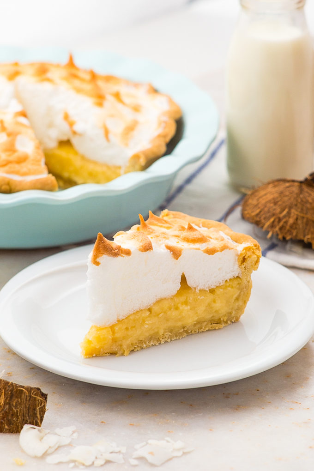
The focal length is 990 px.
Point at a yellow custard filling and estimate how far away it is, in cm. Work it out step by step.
Position in the image: (171, 318)
Endpoints: (82, 349), (250, 291)
Size in the image = sqrt((250 - 82)**2 + (349 - 291)**2) = 178 px
Real size ~ 10.7 cm
Distance = focal length * real size / size in the image = 990 * 10.7 / 178 = 59.5 cm
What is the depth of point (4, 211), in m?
0.66
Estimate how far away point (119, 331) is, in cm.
58.0
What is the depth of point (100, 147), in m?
0.78
